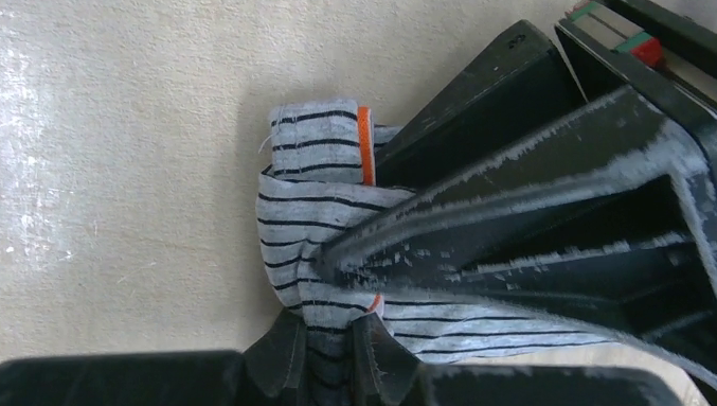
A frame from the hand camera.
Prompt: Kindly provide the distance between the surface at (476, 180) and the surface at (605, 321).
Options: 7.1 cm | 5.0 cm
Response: 5.0 cm

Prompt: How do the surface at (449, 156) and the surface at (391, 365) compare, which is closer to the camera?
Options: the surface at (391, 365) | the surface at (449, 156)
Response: the surface at (391, 365)

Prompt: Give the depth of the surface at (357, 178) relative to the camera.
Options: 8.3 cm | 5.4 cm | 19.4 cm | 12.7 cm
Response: 12.7 cm

